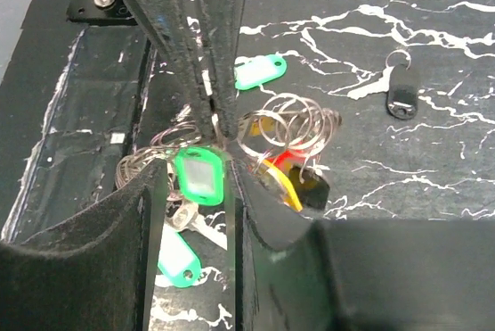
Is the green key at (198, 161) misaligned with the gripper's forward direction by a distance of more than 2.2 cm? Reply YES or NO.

NO

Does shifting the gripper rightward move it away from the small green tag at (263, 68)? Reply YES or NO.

NO

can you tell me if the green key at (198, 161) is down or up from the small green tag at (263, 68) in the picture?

down

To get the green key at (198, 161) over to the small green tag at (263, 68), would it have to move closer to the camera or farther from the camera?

farther

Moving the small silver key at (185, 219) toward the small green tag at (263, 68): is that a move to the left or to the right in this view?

right

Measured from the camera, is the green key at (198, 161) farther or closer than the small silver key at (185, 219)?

closer

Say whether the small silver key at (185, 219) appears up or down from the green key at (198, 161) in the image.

down

